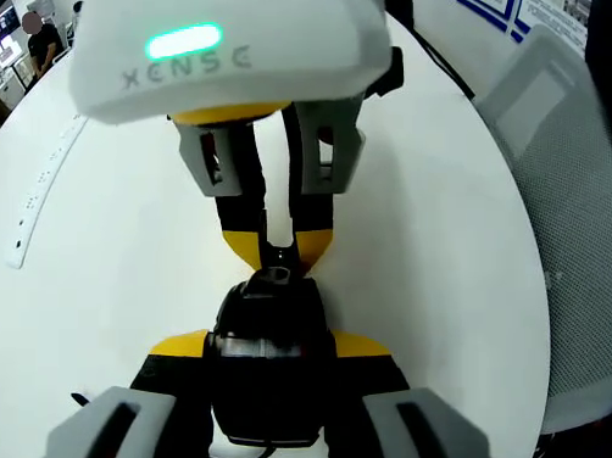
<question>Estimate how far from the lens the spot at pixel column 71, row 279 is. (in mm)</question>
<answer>155</answer>
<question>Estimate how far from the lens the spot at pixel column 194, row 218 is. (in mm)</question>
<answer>187</answer>
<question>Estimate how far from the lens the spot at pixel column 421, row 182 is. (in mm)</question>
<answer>209</answer>
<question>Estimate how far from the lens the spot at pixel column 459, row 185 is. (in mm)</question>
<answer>210</answer>
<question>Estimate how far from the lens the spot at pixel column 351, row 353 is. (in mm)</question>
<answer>86</answer>
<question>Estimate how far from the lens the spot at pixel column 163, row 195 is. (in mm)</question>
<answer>196</answer>
